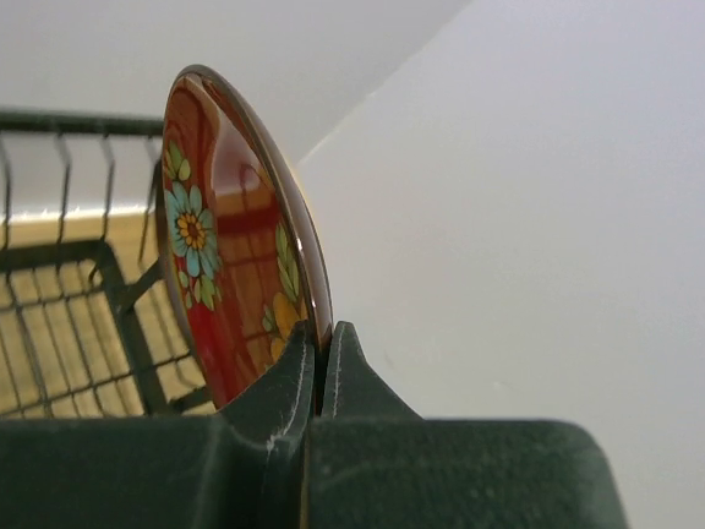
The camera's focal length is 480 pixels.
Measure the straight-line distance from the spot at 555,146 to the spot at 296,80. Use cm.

22.1 centimetres.

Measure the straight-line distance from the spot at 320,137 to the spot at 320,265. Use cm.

42.8 centimetres.

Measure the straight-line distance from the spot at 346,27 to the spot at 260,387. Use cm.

35.1 centimetres.

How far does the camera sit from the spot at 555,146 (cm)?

37.8 centimetres.

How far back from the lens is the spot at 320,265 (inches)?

5.2 inches.

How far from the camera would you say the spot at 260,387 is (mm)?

94 millimetres.

